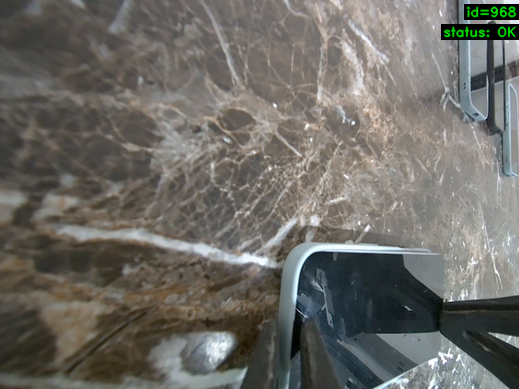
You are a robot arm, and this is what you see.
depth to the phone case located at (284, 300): 10 cm
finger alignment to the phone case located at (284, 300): left by 0 cm, up by 1 cm
